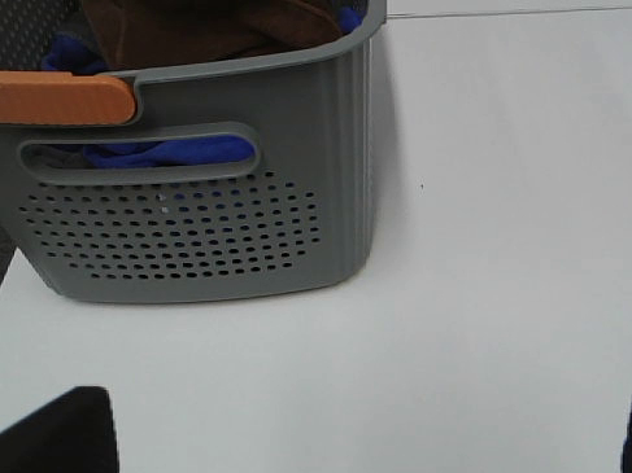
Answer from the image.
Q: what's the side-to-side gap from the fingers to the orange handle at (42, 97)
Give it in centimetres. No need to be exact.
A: 15 to the left
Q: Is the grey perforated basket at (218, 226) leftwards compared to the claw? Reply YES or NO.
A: YES
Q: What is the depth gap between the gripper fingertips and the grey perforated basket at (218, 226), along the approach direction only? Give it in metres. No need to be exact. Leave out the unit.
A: 0.27
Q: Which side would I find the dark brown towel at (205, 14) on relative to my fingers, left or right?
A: left
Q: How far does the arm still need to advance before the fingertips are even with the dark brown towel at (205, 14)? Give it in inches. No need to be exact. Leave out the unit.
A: 17
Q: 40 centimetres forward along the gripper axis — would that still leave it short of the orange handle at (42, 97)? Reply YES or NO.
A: NO
